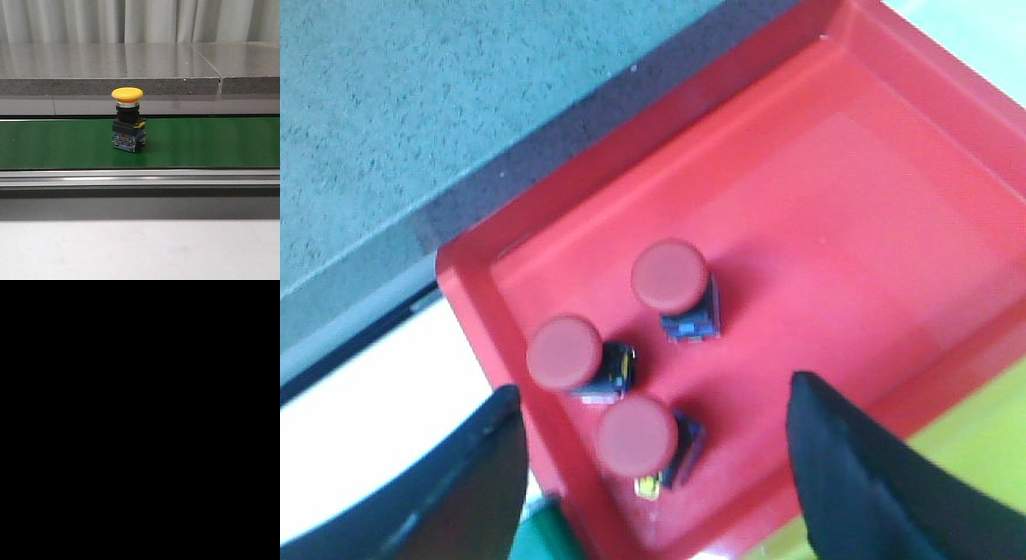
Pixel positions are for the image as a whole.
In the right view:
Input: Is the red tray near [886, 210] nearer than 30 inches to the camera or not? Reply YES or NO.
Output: YES
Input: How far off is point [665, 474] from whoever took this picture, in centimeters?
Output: 28.1 centimeters
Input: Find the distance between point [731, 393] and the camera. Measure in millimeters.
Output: 323 millimeters
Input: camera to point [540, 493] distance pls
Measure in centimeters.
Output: 30.9 centimeters
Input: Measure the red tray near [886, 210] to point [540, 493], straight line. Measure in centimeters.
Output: 25.3 centimeters
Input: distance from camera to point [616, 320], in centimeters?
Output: 35.6 centimeters
